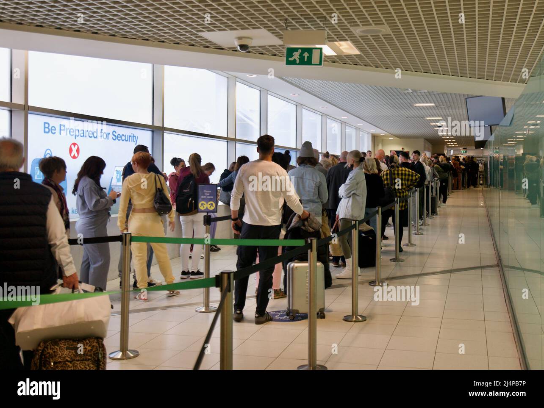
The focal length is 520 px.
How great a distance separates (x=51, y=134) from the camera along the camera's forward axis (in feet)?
22.6

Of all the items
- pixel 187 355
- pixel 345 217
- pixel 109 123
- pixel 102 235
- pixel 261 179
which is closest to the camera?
pixel 187 355

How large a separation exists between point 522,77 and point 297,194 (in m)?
4.35

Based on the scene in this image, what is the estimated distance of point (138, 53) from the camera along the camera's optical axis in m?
6.62

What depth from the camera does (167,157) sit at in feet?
31.5

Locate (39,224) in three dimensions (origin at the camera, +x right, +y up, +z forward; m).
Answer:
(-1.30, -0.11, 2.89)

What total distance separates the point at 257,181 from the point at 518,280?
2331 mm

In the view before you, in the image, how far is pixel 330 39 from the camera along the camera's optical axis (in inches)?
238

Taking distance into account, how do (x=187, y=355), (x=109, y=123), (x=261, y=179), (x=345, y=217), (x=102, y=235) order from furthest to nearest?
(x=109, y=123) → (x=345, y=217) → (x=102, y=235) → (x=261, y=179) → (x=187, y=355)

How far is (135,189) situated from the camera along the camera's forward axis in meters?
5.67

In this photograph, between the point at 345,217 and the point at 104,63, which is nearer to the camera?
the point at 345,217

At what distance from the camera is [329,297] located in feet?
19.2

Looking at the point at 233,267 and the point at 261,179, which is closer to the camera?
the point at 261,179

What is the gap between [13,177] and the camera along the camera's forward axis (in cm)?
285

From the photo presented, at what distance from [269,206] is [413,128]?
20.5 meters

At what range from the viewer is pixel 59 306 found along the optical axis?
2608 millimetres

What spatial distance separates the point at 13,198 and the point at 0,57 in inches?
163

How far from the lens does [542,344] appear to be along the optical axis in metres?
2.76

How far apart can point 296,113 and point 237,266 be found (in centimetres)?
1288

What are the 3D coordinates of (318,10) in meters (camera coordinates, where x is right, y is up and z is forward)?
(0.45, 1.86, 5.00)

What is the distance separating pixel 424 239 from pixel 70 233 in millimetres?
6701

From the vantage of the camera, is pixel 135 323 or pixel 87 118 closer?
pixel 135 323

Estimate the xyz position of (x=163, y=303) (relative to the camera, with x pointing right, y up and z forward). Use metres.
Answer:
(-1.19, -1.09, 5.70)
